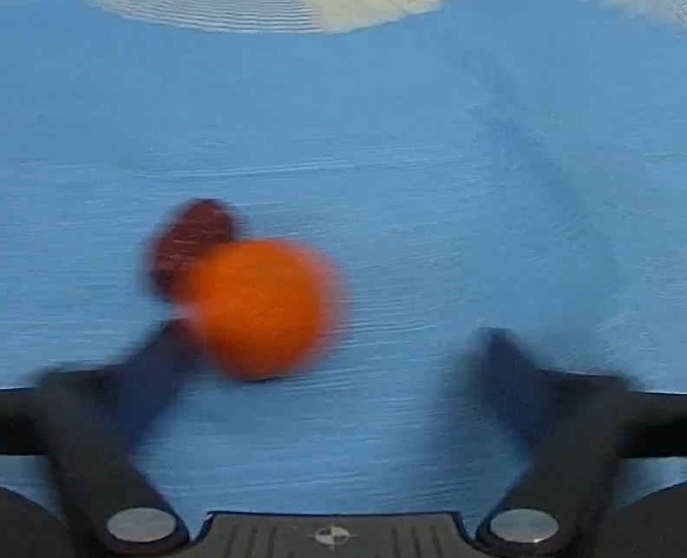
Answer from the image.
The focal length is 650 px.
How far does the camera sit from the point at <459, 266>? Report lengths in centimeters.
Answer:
around 19.6 cm
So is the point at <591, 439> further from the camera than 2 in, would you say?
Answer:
yep
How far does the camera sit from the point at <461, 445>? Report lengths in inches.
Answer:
around 6.0 in
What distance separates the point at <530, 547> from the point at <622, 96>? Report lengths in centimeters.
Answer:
around 27.8 cm
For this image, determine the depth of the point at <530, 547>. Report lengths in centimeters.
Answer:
around 5.9 cm
